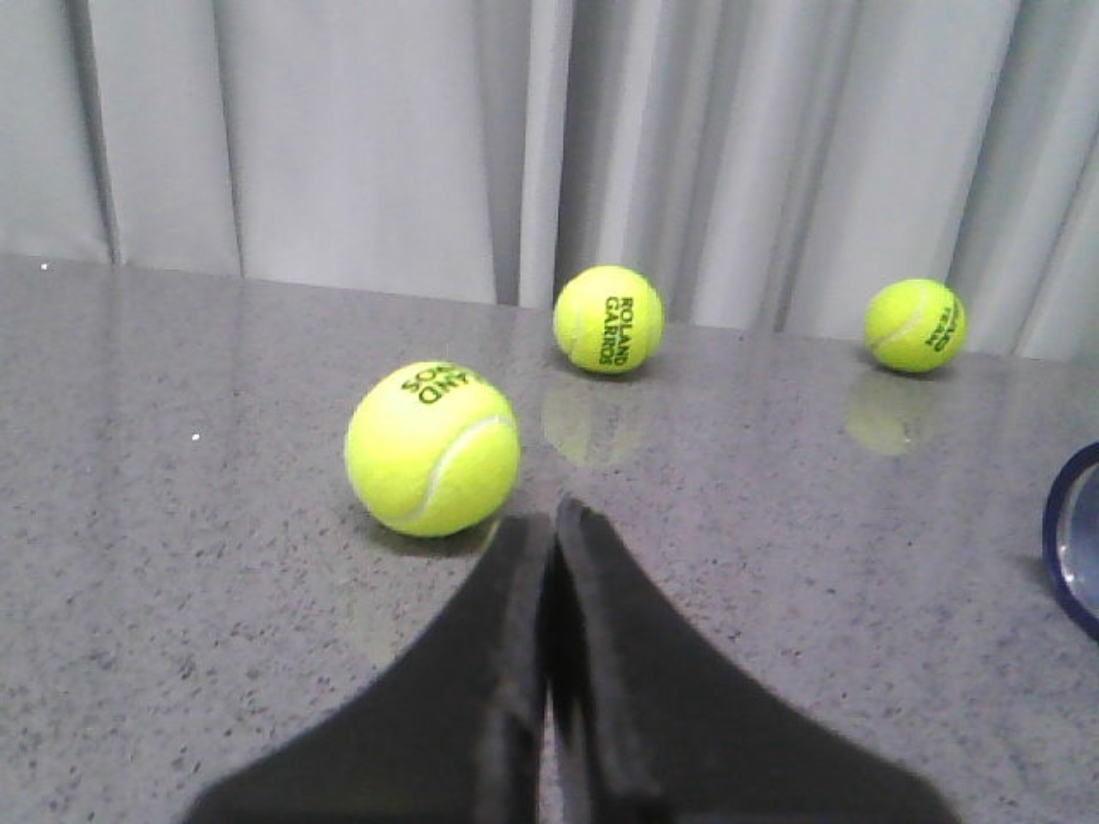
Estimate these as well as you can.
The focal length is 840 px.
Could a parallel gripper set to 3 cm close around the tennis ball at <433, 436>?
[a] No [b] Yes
a
